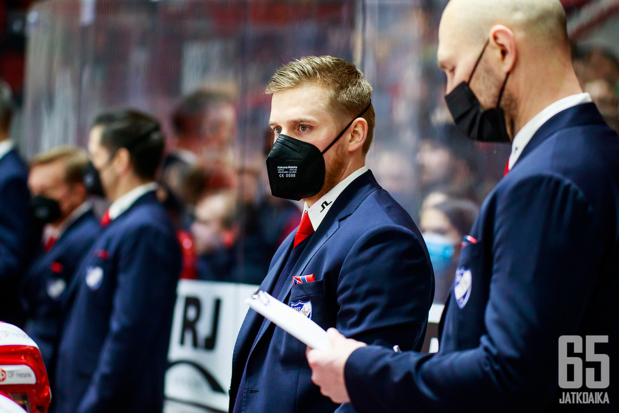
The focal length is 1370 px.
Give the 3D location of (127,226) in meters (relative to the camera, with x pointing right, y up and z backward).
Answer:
(-0.87, -0.09, -6.52)

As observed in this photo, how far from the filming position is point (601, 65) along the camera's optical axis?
4.88 meters

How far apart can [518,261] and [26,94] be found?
9558mm

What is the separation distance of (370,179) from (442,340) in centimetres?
119

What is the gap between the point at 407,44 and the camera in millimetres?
6164

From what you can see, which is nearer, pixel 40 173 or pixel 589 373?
pixel 589 373

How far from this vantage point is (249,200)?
7684 millimetres

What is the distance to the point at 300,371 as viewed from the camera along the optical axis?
3387mm

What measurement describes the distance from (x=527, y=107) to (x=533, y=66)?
0.08 metres

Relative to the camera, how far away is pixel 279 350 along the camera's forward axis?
3496 millimetres

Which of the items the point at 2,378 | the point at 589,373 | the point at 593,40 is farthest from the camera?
the point at 593,40

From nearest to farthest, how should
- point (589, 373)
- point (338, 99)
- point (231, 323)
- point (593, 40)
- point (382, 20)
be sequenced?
point (589, 373), point (338, 99), point (593, 40), point (382, 20), point (231, 323)

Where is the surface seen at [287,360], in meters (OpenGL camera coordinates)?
(-0.06, -0.39, -3.43)

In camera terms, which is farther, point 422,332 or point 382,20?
point 382,20

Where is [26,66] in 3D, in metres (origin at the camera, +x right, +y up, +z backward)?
(-2.42, 1.19, -11.63)

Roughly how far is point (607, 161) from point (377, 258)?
3.15 ft

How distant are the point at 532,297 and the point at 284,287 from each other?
1410mm

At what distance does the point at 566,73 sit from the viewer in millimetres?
2773

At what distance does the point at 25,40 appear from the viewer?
38.7 feet

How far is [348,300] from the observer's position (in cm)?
332

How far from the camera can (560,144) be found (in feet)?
8.30

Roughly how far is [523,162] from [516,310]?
0.34 meters
